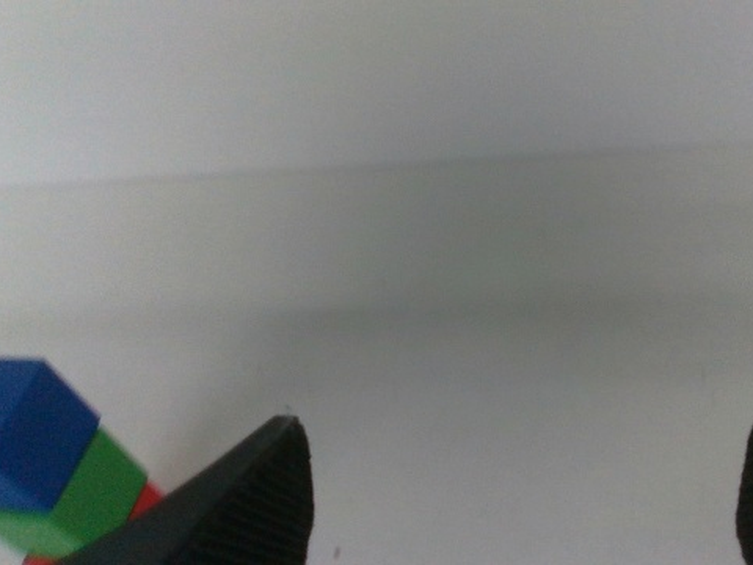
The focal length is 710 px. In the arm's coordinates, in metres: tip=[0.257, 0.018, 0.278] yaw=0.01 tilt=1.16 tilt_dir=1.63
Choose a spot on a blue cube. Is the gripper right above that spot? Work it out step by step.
Blue cube: at (40, 418)
Spot straight below the gripper: below the image
Offset right in the image ≈ -0.231 m
Offset up in the image ≈ 0.130 m
Image right, in the arm's axes = (cos(yaw), sin(yaw)) = (cos(0.01), sin(0.01)) = (1.000, 0.010)
Image up, in the arm's axes = (-sin(yaw), cos(yaw)) = (-0.010, 1.000)
Move = offset right × image right + offset up × image up = -0.231 × (1.000, 0.010) + 0.130 × (-0.010, 1.000) = (-0.232, 0.128) m
Goal = tip + move = (0.257, 0.018) + (-0.232, 0.128) = (0.025, 0.146) m
Length of the move = √((-0.232)² + 0.128²) = 0.265 m
Lined up (within 0.02 m)? 0.265 ≥ 0.02, so no
